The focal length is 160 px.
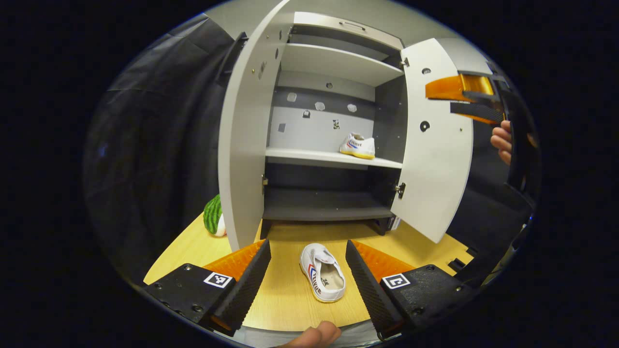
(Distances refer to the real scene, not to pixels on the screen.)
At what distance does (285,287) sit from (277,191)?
0.413m

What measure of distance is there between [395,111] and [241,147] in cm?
56.9

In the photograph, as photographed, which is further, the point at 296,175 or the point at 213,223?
the point at 296,175

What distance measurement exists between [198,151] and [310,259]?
2.722ft

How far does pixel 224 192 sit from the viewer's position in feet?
0.526

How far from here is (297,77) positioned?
0.567m

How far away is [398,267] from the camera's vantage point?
81mm

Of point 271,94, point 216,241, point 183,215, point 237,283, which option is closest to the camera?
point 237,283

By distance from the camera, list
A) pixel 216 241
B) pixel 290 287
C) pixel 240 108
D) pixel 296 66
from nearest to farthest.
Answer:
pixel 240 108 < pixel 290 287 < pixel 216 241 < pixel 296 66

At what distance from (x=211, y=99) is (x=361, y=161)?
36.20 inches

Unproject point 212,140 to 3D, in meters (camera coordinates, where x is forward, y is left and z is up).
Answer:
(0.802, 0.602, 0.253)

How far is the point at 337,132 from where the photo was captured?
66.9 cm

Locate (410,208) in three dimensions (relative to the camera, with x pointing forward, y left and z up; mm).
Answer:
(385, -306, -109)

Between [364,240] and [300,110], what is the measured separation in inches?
25.84

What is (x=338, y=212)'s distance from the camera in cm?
47.2

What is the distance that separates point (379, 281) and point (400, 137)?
541 millimetres

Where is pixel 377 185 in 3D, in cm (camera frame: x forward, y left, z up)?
(59.5, -28.4, -4.3)

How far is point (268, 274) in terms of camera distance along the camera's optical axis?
0.317 metres

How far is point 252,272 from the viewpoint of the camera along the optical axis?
8.7cm

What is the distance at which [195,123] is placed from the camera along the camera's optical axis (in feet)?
2.035

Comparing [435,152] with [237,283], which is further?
[435,152]

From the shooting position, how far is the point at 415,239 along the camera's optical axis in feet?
1.597

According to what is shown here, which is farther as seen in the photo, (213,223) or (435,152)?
(213,223)
